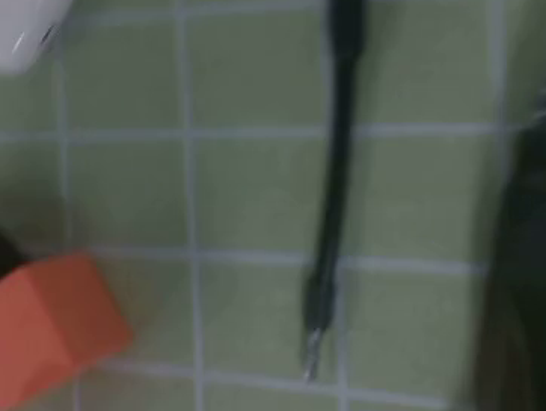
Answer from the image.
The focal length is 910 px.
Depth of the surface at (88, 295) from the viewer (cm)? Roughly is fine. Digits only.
29
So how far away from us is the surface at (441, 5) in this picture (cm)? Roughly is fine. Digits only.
26
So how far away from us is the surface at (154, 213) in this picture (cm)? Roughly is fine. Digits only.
30
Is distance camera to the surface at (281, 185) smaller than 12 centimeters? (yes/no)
no
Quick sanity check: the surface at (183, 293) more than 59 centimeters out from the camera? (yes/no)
no
